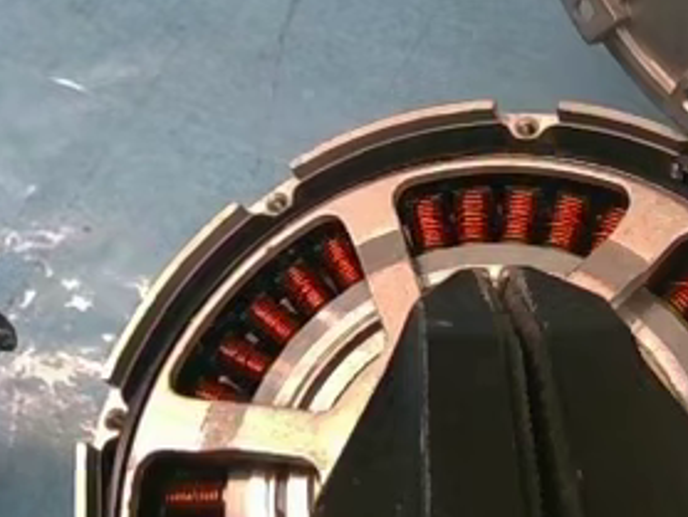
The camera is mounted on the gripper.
Query: Out of the surface at (221, 132) and the surface at (553, 256), which is closer in?
Result: The surface at (553, 256).
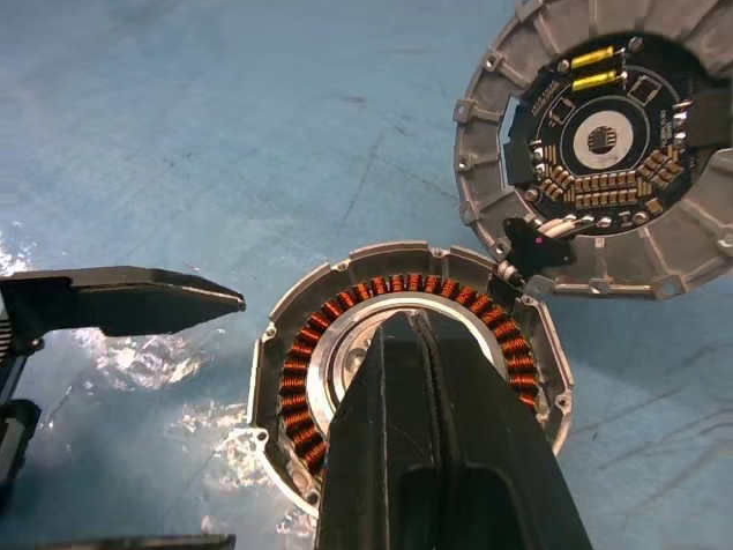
Query: Out of the surface at (615, 54) and the surface at (405, 215), which is closer in?
Result: The surface at (615, 54).
